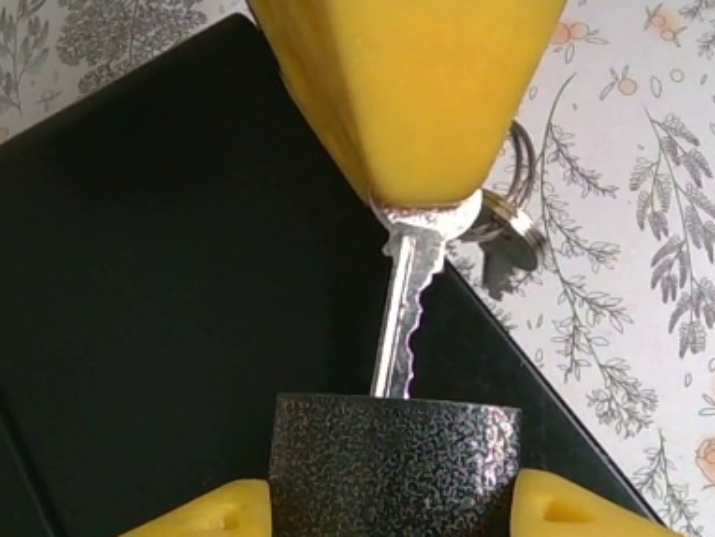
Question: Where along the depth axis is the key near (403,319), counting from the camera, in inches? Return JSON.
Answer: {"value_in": 4.0}

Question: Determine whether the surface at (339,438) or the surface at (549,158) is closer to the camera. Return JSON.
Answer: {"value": "surface at (339,438)"}

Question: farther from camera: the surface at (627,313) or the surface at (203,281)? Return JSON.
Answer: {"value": "surface at (627,313)"}

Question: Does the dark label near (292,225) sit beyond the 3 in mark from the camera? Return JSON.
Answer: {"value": null}

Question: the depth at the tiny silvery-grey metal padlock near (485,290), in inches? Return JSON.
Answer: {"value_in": null}

